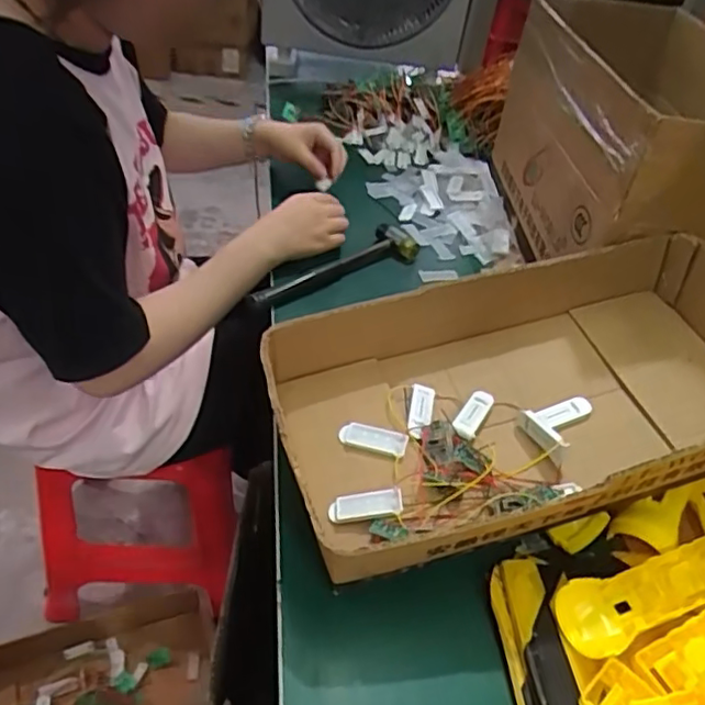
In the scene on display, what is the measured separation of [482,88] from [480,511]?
81.4 centimetres

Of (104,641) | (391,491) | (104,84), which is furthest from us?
(104,641)

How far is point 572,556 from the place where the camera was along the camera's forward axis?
51.7cm

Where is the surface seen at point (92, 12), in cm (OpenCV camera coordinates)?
(-22.2, -29.1, 55.2)

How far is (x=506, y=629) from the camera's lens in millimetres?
462

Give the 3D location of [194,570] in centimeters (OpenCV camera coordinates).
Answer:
(-27.3, 37.8, 111.7)

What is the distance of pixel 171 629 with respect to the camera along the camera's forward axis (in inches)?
45.22

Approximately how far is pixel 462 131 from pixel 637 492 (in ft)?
2.429

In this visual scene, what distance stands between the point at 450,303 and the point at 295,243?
0.230 m

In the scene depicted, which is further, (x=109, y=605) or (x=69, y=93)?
(x=109, y=605)

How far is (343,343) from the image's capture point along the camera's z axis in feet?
1.942

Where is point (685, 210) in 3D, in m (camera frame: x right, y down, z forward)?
(0.315, -0.134, 0.609)

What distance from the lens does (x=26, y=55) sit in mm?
554

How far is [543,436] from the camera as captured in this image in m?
0.549

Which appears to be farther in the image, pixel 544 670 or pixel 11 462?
pixel 11 462

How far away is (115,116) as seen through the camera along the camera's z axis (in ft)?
2.165

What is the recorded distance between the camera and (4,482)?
133.0 cm

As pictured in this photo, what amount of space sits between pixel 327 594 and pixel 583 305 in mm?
376

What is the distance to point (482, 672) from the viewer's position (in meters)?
0.443

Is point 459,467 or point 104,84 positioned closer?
point 459,467

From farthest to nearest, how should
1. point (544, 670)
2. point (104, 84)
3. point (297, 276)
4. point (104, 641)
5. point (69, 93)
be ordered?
point (104, 641) > point (297, 276) > point (104, 84) > point (69, 93) > point (544, 670)

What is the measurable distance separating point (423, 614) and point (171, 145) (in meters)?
0.750

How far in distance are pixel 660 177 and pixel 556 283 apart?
0.130 meters
